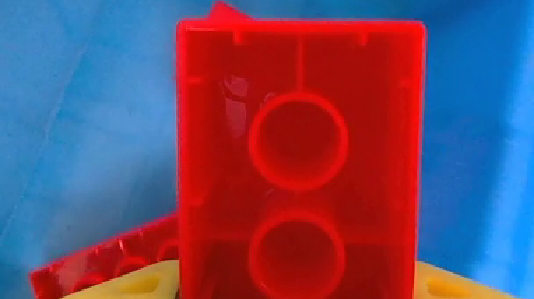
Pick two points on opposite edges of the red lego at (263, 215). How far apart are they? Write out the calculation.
Actual size: about 2.9 cm
Endpoints: (179, 215), (415, 215)
Apparent size = 415 - 179 = 236 px
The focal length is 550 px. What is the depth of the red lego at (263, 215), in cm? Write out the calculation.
Depth = focal length * actual size / apparent size = 550 * 2.9 / 236 = 6.8 cm
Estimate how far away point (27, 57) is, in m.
0.17
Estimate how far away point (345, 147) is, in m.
0.07
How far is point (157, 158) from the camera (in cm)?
22.5
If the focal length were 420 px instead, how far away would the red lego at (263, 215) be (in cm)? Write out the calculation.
Depth = focal length * actual size / apparent size = 420 * 2.9 / 236 = 5.2 cm
